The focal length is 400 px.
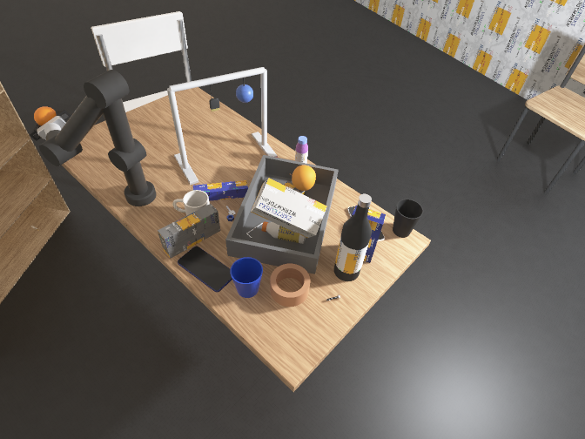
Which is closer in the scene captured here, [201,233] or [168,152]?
[201,233]

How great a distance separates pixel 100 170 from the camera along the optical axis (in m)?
1.40

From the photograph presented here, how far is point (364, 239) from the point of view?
100.7 centimetres

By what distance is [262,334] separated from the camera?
3.384ft

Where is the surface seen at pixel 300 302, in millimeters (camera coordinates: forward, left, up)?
(1088, -22, -224)

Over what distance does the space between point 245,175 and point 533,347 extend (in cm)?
154.8

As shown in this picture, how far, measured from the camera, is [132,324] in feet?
6.01

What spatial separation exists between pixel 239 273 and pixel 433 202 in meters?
1.69

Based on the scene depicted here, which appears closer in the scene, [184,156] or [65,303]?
[184,156]

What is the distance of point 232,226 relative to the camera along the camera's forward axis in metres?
1.16

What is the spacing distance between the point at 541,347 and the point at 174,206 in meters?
1.75

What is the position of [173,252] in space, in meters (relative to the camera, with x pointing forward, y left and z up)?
(1.163, 0.335, -0.092)

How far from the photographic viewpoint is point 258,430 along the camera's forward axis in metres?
1.56

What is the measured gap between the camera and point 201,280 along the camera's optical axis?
1120mm

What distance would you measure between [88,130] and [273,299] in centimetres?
66.3

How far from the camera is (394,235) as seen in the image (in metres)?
1.27

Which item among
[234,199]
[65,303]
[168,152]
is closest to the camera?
[234,199]
